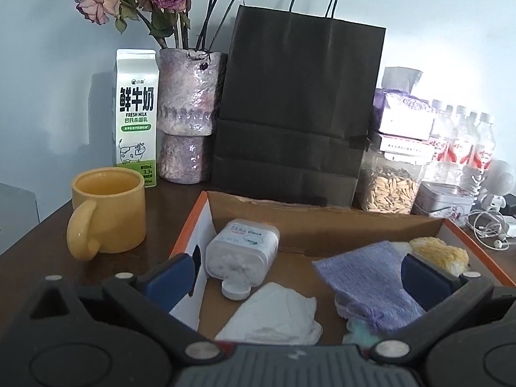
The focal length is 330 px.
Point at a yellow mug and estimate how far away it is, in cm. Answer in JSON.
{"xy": [108, 220], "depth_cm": 31.4}
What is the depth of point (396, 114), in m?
0.510
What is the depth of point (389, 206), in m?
0.578
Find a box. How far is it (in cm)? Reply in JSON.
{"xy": [134, 67], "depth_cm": 45.3}
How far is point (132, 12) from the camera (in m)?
0.431
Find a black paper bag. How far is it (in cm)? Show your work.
Pixel: (301, 77)
Edge pixels: (223, 90), (370, 116)
Size in pixels = √((370 − 223)² + (116 − 90)²) = 149 px
Actual size ≈ 25.0 cm
Depth = focal length × actual size ÷ size in pixels = 330 × 25.0 ÷ 149 = 55.4 cm
